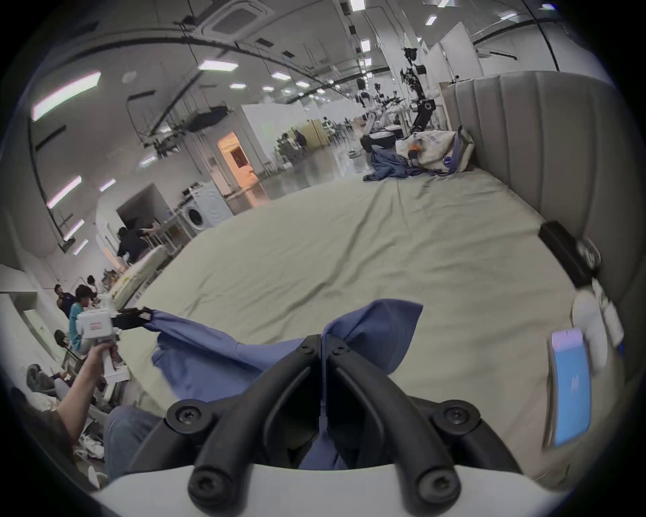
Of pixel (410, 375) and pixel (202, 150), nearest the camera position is pixel (410, 375).
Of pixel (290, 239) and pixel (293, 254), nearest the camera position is pixel (293, 254).
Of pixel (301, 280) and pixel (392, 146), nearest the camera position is pixel (301, 280).
